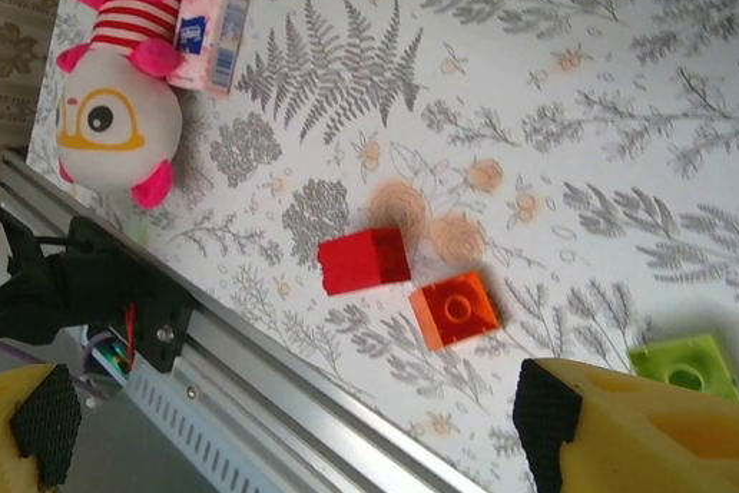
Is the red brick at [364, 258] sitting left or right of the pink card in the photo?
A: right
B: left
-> A: right
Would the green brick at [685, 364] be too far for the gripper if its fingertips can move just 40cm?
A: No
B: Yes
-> A: No
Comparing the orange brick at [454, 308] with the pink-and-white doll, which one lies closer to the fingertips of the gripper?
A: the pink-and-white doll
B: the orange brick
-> B: the orange brick
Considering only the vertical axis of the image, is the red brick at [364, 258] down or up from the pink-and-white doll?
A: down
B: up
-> A: down
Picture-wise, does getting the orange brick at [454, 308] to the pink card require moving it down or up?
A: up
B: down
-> A: up
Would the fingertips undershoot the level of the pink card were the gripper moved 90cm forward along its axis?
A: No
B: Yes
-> A: No
